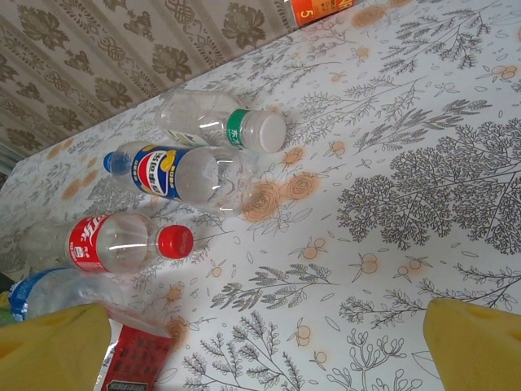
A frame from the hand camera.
Measured against the claw, the red-labelled bottle at [106, 242] lies left.
